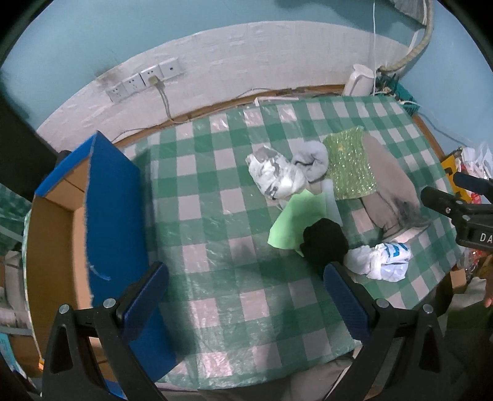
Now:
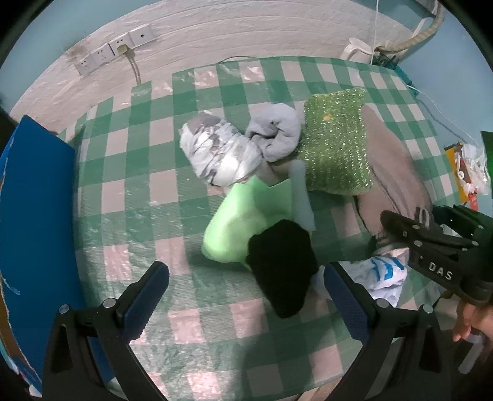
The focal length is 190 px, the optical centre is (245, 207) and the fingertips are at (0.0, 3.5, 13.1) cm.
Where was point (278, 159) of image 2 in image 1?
[315, 179]
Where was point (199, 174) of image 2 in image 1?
[265, 190]
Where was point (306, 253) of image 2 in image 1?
[341, 239]
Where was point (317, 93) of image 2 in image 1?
[334, 128]
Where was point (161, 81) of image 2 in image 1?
[218, 118]
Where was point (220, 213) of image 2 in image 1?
[282, 216]
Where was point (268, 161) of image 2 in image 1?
[309, 180]
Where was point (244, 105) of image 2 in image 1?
[285, 140]
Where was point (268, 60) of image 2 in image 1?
[297, 103]
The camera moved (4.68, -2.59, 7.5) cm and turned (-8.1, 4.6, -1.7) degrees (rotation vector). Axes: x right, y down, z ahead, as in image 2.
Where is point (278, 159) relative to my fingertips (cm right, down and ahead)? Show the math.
Match in image 1: (315, 179)
Lens distortion: too large to triangulate
Depth ≈ 16.8 cm
Right of the camera ≈ 3.0 cm
Down from the camera ≈ -4.4 cm
From the fingertips = (right, down, depth) - fingertips = (3.0, -4.4, 16.8) - (0.0, 3.5, 13.1) = (3.0, -7.9, 3.7) cm
If I closed now, would that point be between the fingertips? no
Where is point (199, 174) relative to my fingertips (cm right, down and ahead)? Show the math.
Match in image 1: (265, 190)
Lens distortion: small
Corrected for the turn = (265, 190) rotated by (8.1, -4.6, 1.7) degrees = (251, 163)
Disparity in x = 251 - 199 = 52 px
Pixels from centre = 251 - 245 = 6 px
Depth = (focal length * move right - pixels from centre * move ahead) / disparity = (190 * 4.68 - 6 * 7.5) / 52 = (889.2 - 45) / 52 = 844.2 / 52 = 16.2 cm
Right of the camera ≈ -4.0 cm
Down from the camera ≈ -3.0 cm
From the fingertips = (right, down, depth) - fingertips = (-4.0, -3.0, 16.2) - (0.0, 3.5, 13.1) = (-4.0, -6.5, 3.1) cm
If I closed now, would that point be between the fingertips? no
